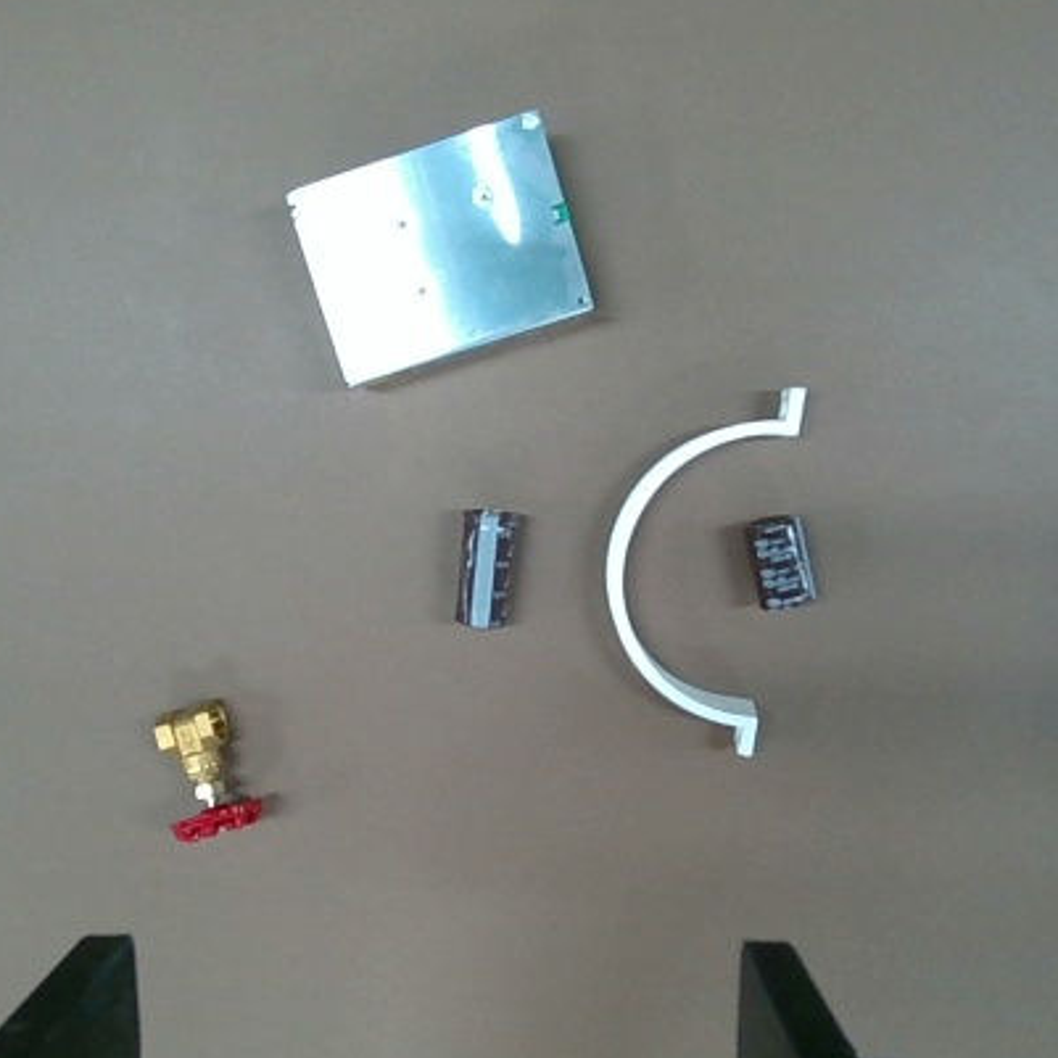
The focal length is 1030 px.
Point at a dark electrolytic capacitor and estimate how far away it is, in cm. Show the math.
Location: (489, 531)
Edges: (485, 627), (492, 511)
Size in the image = sqrt((492 - 485)^2 + (627 - 511)^2) = 116 px
True size ≈ 6.2 cm
Depth = focal length * true size / size in the image = 1030 * 6.2 / 116 = 55.1 cm
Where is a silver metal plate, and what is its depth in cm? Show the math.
Location: (444, 254)
Edges: (317, 288), (569, 208)
Size in the image = sqrt((569 - 317)^2 + (288 - 208)^2) = 264 px
True size ≈ 13.0 cm
Depth = focal length * true size / size in the image = 1030 * 13.0 / 264 = 50.7 cm
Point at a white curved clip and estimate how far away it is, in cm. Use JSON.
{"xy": [713, 705], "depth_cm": 56.1}
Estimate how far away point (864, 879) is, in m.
0.601
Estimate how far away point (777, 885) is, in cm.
60.3
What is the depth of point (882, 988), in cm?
61.3
